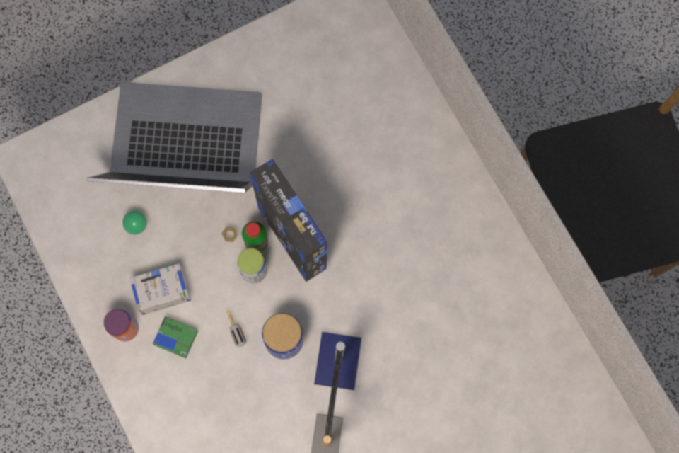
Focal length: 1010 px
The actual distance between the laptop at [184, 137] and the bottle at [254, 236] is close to 1.1 ft.
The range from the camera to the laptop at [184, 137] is 7.8 ft.
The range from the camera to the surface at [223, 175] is 7.8 ft.
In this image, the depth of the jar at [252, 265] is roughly 7.3 ft.
